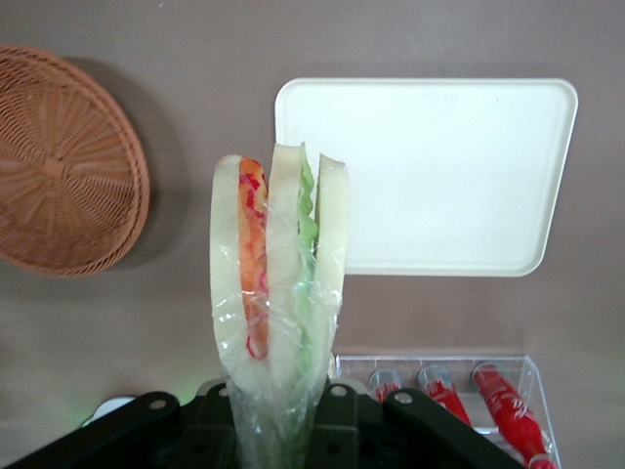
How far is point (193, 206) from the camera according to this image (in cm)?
54.3

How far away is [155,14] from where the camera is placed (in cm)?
46.0

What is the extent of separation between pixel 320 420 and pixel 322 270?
4.4 centimetres

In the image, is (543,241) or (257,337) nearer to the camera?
(257,337)

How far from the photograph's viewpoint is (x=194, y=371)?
645 millimetres

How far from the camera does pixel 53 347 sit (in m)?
0.64

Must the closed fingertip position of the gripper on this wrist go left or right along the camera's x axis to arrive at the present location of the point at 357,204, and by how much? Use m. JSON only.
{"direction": "right", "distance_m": 0.072}

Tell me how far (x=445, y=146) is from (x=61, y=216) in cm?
55.0

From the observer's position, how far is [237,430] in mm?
105

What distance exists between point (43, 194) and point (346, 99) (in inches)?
17.54

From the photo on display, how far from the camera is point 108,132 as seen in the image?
49.7 centimetres

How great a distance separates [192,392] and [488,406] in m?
0.48

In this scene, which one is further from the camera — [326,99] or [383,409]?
[326,99]

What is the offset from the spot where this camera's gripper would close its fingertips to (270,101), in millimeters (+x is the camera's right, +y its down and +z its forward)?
(-45, -232, 326)

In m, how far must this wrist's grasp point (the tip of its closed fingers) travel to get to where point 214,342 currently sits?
0.50

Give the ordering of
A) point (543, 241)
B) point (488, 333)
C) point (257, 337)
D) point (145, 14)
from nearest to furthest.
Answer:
point (257, 337), point (145, 14), point (543, 241), point (488, 333)

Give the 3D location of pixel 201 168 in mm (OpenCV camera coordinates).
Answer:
(-157, -98, 524)

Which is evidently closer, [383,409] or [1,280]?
[383,409]

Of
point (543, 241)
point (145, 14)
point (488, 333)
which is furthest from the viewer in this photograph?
point (488, 333)

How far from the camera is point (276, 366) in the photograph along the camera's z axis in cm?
10.9

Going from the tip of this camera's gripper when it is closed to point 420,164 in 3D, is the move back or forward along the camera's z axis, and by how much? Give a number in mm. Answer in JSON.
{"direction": "forward", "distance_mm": 344}

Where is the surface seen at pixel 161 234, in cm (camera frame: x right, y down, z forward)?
(-22.8, -0.7, 56.0)

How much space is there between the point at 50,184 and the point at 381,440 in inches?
23.29

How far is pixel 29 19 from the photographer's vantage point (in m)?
0.47

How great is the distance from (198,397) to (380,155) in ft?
1.44

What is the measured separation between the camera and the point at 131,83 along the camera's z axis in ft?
1.60

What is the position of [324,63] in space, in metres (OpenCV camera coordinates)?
(0.012, -0.219, 0.471)
